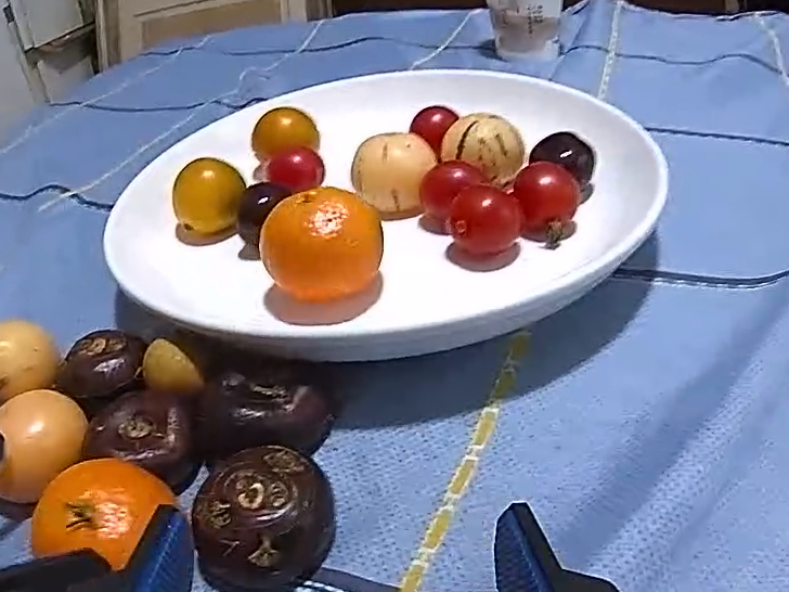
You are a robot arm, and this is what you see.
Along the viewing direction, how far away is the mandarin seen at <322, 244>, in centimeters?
Roughly 23.7 cm.

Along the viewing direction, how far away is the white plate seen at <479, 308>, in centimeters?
Roughly 19.9 cm.

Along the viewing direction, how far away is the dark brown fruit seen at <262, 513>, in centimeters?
Roughly 17.5 cm.

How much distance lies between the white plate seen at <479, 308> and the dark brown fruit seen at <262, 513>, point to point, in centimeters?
Around 8.7 cm, point to point.

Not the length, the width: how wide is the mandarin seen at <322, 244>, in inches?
I'd say 1.8 in.

